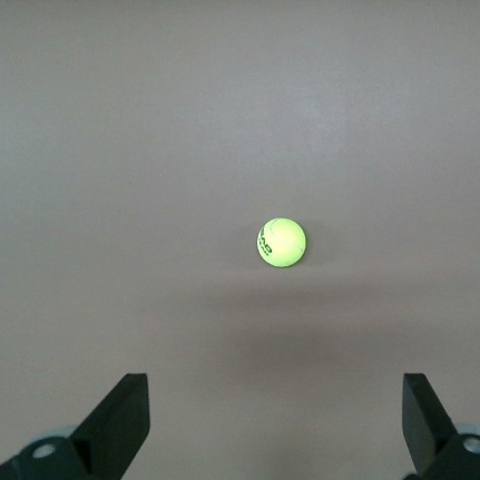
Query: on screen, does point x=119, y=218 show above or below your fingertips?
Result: above
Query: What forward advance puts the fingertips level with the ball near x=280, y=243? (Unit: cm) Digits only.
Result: 40.2
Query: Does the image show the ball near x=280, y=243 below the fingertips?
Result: no
